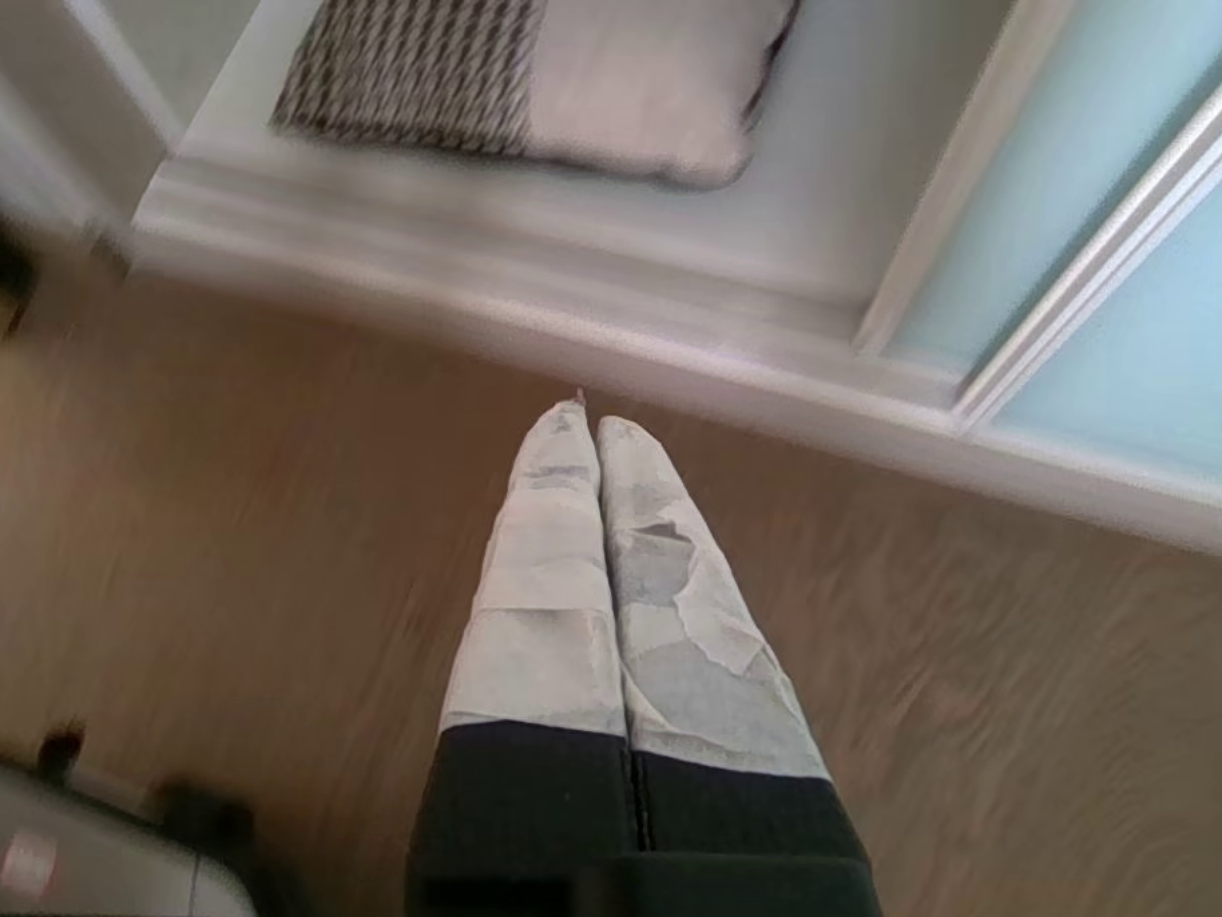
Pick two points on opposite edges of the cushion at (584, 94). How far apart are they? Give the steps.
Actual span ≈ 41.0 cm
Edge pixels: (281, 94), (760, 94)
Apparent span = 760 - 281 = 479 px
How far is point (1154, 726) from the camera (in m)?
0.648
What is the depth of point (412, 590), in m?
0.755
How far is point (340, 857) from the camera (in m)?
0.690
